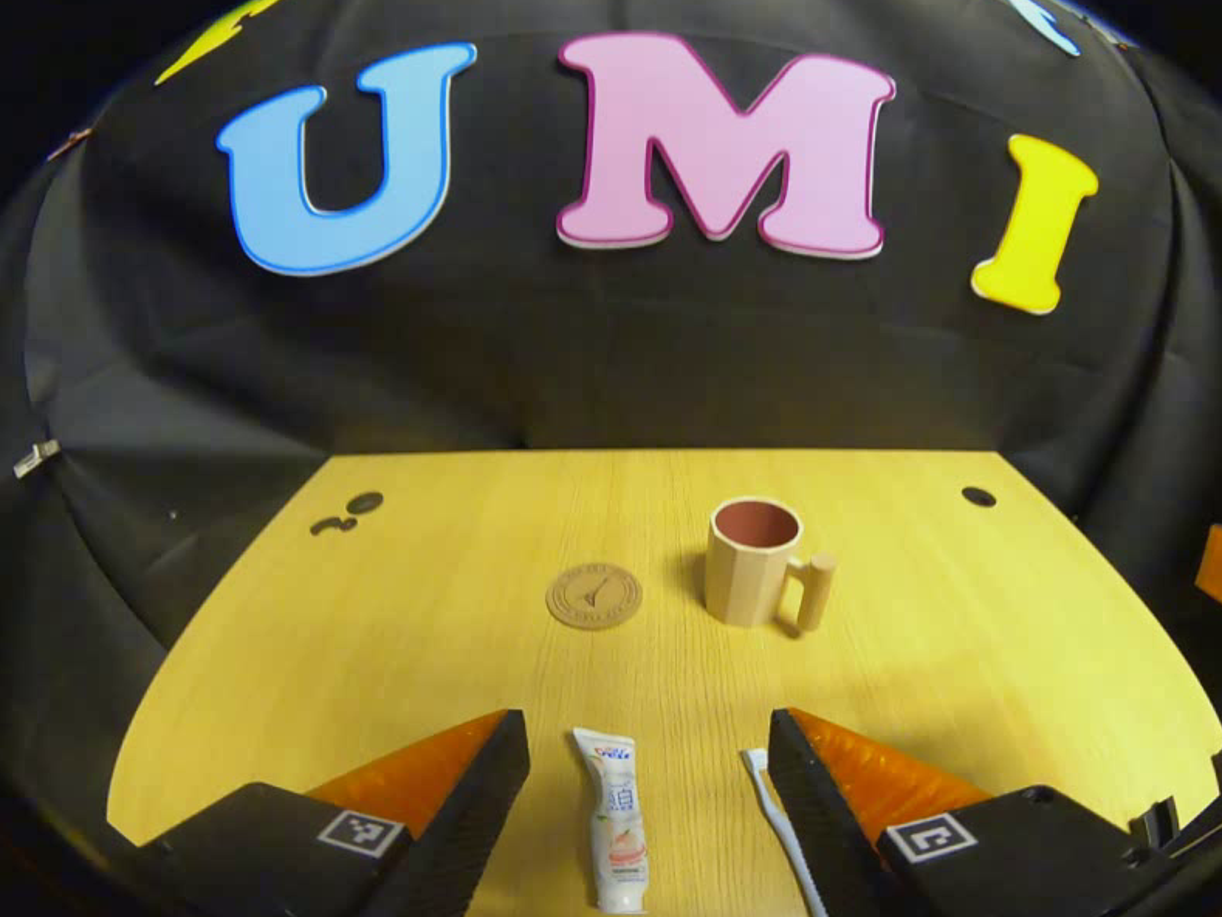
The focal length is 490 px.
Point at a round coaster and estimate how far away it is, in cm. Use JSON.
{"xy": [593, 595], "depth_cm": 44.8}
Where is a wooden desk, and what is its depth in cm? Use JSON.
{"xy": [1030, 659], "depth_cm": 34.9}
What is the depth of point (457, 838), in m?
0.077
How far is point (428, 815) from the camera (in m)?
0.079
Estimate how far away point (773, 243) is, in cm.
46.7
